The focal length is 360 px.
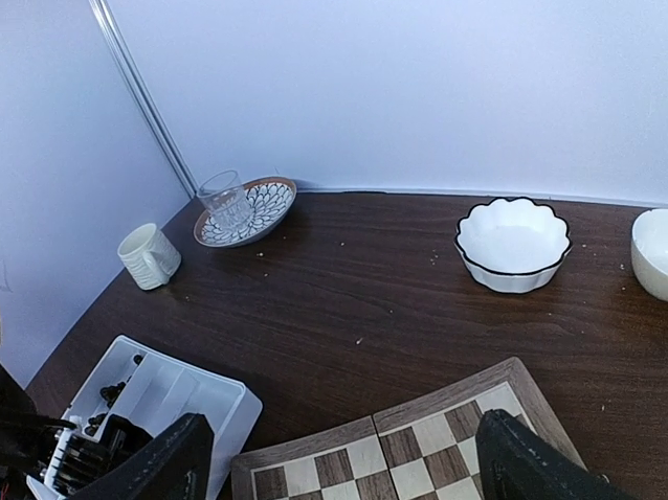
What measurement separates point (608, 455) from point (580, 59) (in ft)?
1.486

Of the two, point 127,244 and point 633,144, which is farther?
point 127,244

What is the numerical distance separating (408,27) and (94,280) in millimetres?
795

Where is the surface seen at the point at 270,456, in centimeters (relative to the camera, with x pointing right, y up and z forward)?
(-5.8, -18.7, 28.2)

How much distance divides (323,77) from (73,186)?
574 millimetres

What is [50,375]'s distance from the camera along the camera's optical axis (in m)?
0.492

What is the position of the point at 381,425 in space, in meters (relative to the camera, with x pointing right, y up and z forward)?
(0.040, -0.150, 0.278)

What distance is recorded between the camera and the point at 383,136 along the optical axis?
55.8 cm

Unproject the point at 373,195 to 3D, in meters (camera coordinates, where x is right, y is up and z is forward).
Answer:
(0.067, 0.094, 0.605)

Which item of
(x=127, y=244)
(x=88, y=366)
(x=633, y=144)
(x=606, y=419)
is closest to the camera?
(x=606, y=419)

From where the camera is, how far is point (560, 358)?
0.288m

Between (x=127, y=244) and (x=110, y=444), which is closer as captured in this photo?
(x=110, y=444)

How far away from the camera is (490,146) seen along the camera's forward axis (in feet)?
1.588

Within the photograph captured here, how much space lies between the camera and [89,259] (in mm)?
669

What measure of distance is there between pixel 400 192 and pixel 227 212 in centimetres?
30.3

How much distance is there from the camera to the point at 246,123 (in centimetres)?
67.1

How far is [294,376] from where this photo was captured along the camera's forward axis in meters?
0.374

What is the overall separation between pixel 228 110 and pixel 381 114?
12.90 inches

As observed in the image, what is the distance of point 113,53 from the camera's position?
642 millimetres

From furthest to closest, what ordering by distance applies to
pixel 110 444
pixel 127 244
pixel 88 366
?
pixel 127 244 > pixel 88 366 > pixel 110 444

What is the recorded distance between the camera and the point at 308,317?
43.5cm

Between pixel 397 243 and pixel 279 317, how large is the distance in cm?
19.1

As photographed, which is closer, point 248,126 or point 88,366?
point 88,366
